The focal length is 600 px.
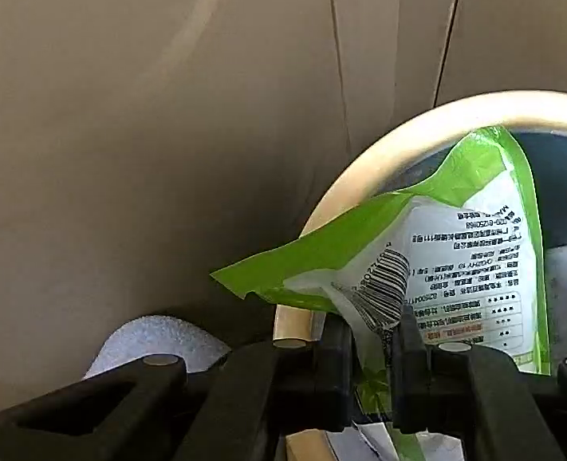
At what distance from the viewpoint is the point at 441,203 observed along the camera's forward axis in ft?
0.57

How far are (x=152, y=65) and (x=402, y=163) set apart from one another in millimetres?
142

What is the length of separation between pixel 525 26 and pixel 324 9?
127mm

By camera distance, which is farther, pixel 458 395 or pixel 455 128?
pixel 455 128

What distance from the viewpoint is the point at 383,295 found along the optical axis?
155mm

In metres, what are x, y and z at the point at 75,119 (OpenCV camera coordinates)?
(-0.080, -0.040, 0.213)

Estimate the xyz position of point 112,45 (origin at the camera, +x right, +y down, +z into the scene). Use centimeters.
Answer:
(-6.4, -6.5, 20.3)

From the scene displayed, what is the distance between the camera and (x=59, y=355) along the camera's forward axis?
326 millimetres

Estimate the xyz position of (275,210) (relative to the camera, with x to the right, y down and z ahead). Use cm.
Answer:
(-0.7, -1.6, 48.0)

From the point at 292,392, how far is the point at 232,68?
216 millimetres

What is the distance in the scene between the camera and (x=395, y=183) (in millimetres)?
314

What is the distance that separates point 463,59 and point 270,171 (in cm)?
16.5

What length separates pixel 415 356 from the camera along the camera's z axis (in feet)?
0.37

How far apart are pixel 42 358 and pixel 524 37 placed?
348mm

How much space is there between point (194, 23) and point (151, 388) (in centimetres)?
18.3

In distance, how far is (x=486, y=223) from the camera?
6.91 inches

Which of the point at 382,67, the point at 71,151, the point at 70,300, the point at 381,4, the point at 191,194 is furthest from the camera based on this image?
the point at 382,67

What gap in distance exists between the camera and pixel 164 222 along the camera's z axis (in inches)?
13.14

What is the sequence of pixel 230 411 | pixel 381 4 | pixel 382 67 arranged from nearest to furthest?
1. pixel 230 411
2. pixel 381 4
3. pixel 382 67

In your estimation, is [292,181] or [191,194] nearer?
[191,194]

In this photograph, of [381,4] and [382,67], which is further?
[382,67]

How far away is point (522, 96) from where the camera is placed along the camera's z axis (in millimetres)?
302

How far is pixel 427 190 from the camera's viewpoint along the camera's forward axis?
17.5 centimetres
